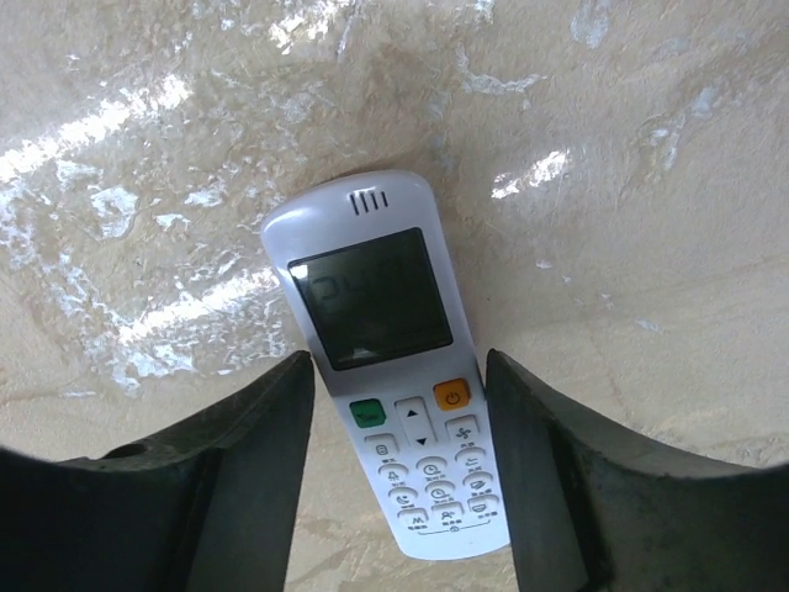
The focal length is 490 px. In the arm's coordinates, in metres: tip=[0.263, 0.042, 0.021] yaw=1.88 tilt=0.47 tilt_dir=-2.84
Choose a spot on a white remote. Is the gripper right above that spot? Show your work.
White remote: at (358, 247)
Spot straight below the gripper: (399, 361)
Gap right in the picture ~ -0.010 m
Gap up in the picture ~ 0.040 m
Picture right, in the arm's axes = (cos(yaw), sin(yaw)) = (cos(1.88), sin(1.88)) = (-0.304, 0.953)
Picture up, in the arm's axes = (-sin(yaw), cos(yaw)) = (-0.953, -0.304)
Move = gap right * picture right + gap up * picture up = -0.010 * (-0.304, 0.953) + 0.040 * (-0.953, -0.304) = (-0.035, -0.022) m
Target = tip + move = (0.263, 0.042) + (-0.035, -0.022) = (0.228, 0.020) m
Distance to move = sqrt((-0.035)**2 + (-0.022)**2) = 0.041 m
Lined up (within 0.02 m)? 0.041 >= 0.02, so no
